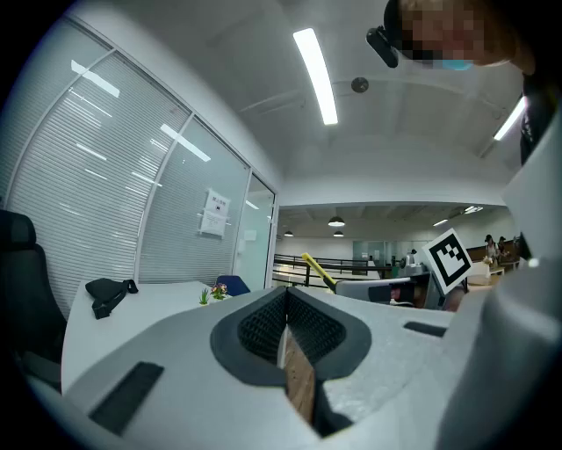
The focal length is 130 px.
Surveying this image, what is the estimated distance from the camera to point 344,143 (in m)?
2.506

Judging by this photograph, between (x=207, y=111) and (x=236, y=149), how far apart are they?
600 mm

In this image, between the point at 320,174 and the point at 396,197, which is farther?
the point at 320,174

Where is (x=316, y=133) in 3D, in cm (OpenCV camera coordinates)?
(70.3, -188.0, 240.2)

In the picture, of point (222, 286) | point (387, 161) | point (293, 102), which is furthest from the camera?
point (387, 161)

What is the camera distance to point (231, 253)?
5.188 feet

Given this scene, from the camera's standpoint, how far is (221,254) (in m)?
1.440

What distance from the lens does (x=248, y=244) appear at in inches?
77.03

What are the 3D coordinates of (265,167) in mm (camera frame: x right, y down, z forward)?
(-309, -1016, 2282)

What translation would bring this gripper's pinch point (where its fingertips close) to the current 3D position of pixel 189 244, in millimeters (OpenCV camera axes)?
(-881, 146, 972)

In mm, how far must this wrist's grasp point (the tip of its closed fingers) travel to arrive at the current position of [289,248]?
5483

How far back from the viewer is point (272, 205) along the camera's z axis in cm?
265.7

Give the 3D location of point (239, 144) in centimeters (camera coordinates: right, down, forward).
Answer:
(-60.6, -110.4, 164.5)

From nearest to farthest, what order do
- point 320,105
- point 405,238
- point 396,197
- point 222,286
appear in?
point 222,286, point 320,105, point 396,197, point 405,238

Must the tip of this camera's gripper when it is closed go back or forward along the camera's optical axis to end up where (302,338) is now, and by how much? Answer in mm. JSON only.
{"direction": "back", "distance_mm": 33}

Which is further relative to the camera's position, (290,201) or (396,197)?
(290,201)

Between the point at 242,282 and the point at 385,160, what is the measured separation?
3160mm

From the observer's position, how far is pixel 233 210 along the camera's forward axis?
1.613 metres

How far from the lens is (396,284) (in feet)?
0.419

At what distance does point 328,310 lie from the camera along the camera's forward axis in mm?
67

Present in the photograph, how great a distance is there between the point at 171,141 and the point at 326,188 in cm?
242.5

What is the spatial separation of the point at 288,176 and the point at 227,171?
5.499 feet

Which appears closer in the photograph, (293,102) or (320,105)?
(320,105)

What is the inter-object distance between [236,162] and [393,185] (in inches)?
102.36

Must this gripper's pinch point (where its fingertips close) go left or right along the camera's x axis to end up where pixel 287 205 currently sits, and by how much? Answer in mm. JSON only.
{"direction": "right", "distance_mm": 93}

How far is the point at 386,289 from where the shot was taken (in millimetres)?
130

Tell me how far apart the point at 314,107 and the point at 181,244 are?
276.5 cm
